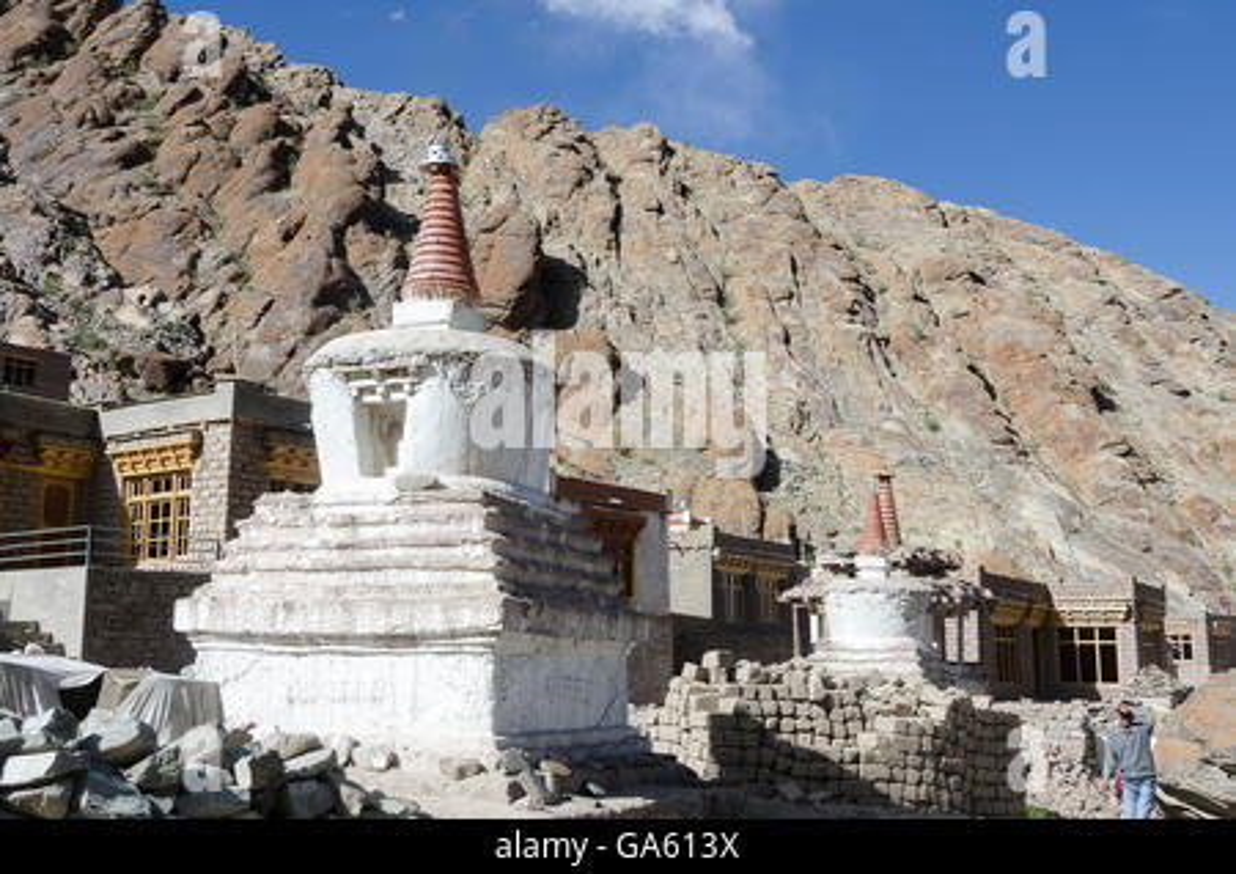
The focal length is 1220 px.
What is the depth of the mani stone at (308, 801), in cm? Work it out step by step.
Opposite edges: (281, 798), (337, 799)
Real size ≈ 33.8 cm
Size in the image = √((337 - 281)² + (799 - 798)²) = 56 px
Depth = focal length × real size / size in the image = 1220 × 33.8 / 56 = 736.4 cm
